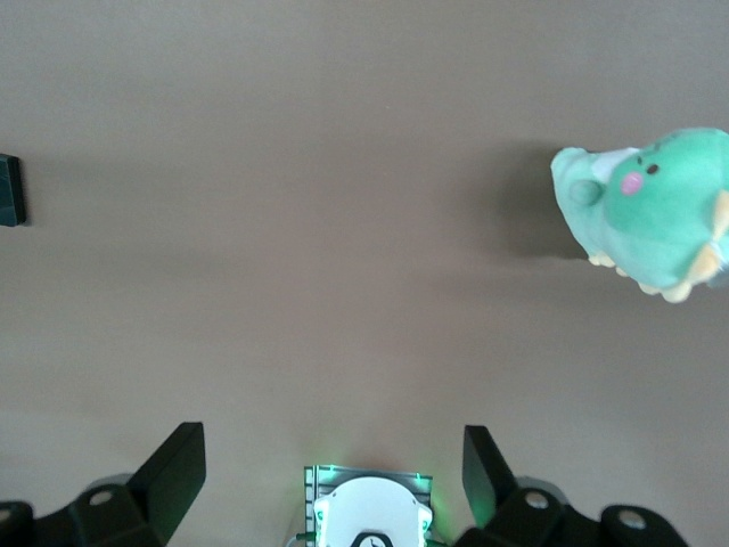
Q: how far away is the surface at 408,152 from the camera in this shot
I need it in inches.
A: 18.7 in
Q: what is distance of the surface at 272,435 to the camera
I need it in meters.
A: 0.655 m
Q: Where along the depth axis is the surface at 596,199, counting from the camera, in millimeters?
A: 392 mm
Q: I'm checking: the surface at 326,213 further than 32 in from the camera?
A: no
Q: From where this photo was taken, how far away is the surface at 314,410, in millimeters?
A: 631 mm
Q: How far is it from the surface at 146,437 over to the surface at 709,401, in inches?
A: 31.8 in
